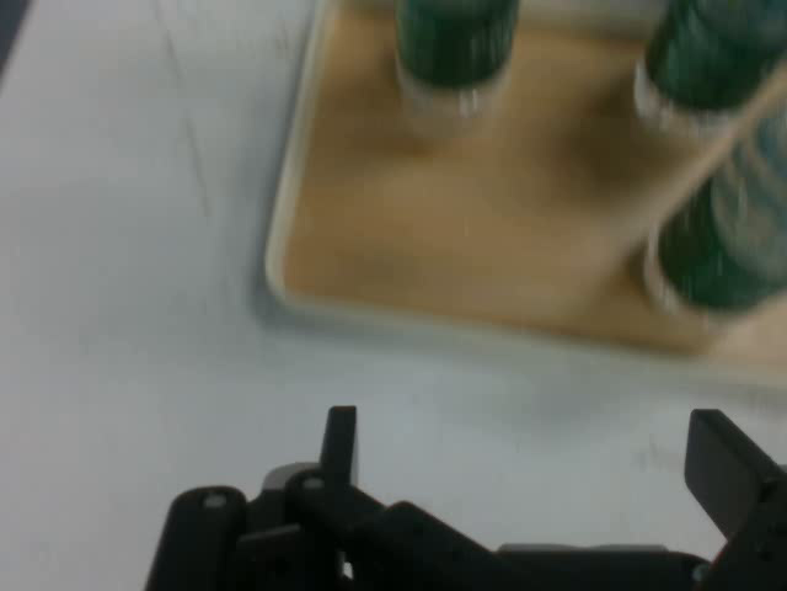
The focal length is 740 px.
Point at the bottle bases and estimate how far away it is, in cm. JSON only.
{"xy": [455, 49], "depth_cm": 32.5}
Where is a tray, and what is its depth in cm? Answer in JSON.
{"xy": [493, 233], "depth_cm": 38.2}
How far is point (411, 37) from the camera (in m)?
0.332
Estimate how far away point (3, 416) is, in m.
0.364
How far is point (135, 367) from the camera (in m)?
0.369
